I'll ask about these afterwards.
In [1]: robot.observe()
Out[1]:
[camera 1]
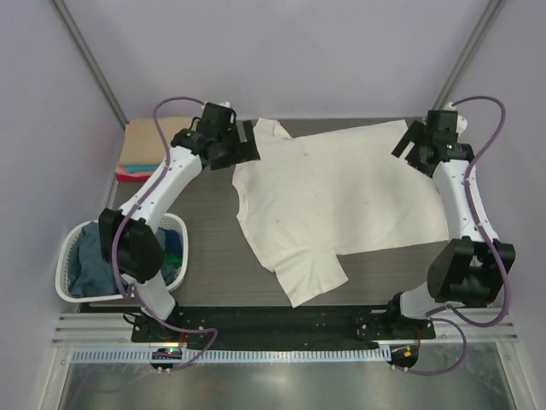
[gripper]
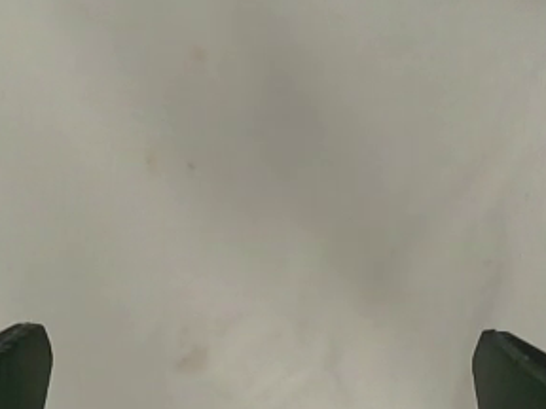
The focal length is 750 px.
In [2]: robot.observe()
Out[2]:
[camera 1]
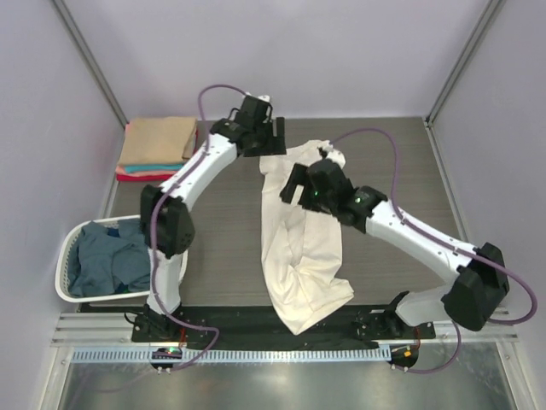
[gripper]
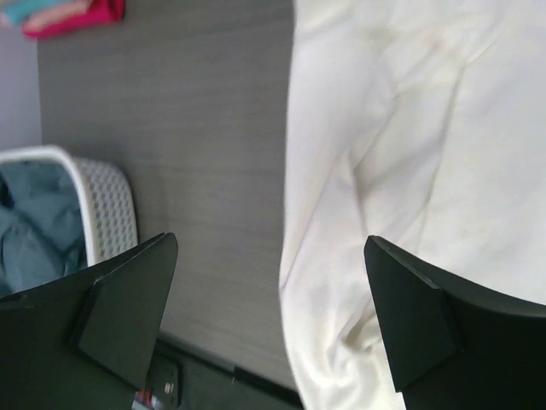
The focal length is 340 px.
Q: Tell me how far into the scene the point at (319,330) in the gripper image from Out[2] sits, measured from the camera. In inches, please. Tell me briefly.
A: I'd say 13.2 inches.
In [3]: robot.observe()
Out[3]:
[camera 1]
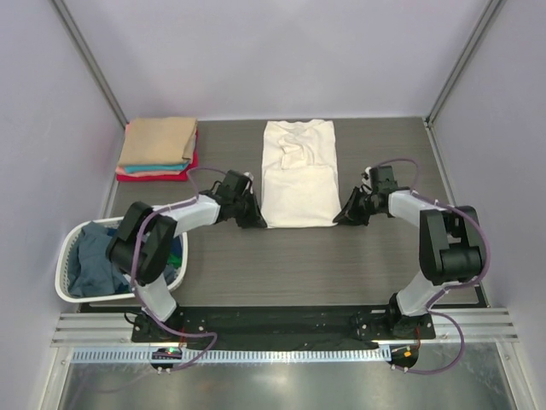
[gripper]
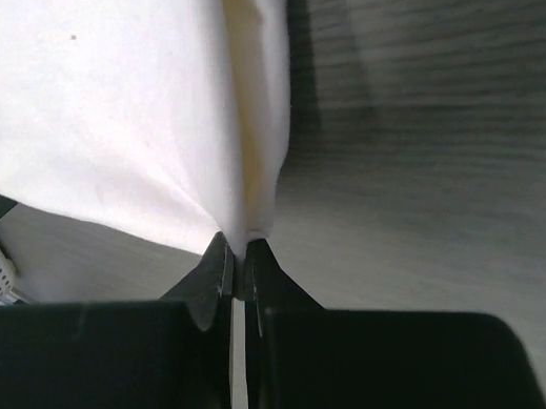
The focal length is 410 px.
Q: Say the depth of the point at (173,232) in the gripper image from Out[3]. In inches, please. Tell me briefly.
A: 7.0 inches, roughly.
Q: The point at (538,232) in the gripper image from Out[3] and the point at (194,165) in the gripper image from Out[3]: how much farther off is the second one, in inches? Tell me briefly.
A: The gap is 1.3 inches.
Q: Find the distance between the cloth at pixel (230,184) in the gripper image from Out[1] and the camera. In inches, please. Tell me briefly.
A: 13.5 inches from the camera.
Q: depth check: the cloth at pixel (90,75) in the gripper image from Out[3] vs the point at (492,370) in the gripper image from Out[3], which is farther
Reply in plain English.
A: Probably the cloth at pixel (90,75) in the gripper image from Out[3].
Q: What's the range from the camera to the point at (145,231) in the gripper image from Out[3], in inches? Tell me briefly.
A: 7.4 inches.
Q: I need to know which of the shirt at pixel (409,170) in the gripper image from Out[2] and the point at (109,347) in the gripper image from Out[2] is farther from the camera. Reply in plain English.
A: Looks like the shirt at pixel (409,170) in the gripper image from Out[2].
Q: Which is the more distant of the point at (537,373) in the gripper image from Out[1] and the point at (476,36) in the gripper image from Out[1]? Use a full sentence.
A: The point at (476,36) in the gripper image from Out[1] sits farther back.
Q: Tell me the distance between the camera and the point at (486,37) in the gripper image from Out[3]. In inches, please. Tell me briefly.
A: About 3.7 inches from the camera.
